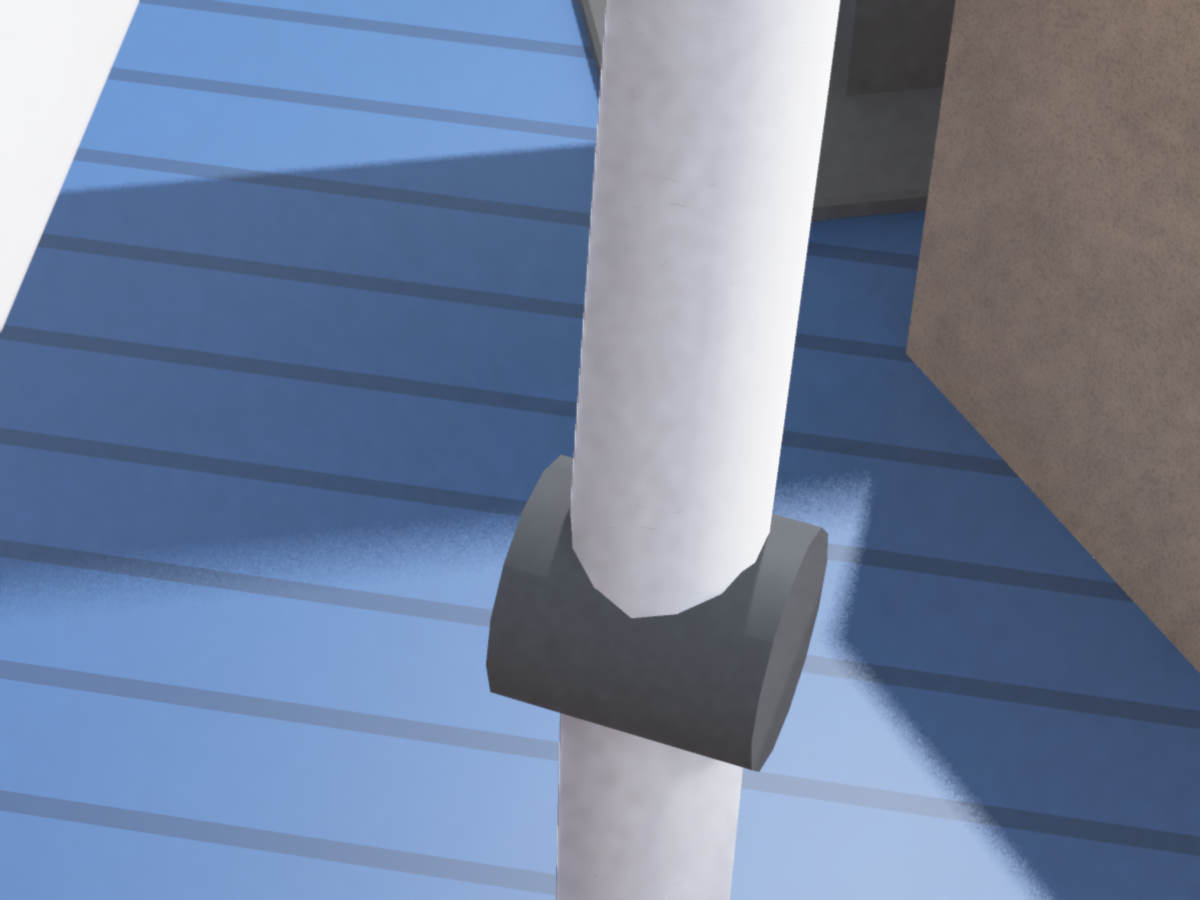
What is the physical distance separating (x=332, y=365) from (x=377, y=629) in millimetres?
113

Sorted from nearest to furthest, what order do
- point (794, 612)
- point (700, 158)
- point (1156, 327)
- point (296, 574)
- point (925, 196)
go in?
point (700, 158) → point (794, 612) → point (1156, 327) → point (296, 574) → point (925, 196)

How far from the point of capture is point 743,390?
0.530 meters

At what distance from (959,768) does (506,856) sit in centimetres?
13.2

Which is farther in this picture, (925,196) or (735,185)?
(925,196)

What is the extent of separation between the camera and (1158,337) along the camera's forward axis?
0.791m

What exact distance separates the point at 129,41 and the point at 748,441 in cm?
54.7

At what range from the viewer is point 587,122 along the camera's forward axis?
1003 mm

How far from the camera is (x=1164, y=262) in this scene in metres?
0.776

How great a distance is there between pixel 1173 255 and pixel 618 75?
31.5 centimetres

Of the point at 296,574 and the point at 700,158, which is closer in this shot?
the point at 700,158

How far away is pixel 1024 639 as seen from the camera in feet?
2.758

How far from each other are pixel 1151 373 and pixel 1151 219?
49mm

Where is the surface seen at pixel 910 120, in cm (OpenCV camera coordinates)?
(10.8, -11.5, 99.3)

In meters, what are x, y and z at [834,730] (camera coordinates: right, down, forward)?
(0.067, 0.080, 0.815)

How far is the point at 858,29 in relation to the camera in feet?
3.218

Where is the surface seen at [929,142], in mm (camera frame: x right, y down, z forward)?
(114, -106, 985)

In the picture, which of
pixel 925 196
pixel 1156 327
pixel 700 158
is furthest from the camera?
pixel 925 196

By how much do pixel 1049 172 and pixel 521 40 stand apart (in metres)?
0.282

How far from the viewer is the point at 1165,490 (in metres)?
0.815

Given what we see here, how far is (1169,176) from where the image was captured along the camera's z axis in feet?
2.493

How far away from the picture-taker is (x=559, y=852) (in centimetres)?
64.5

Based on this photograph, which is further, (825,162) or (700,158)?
(825,162)
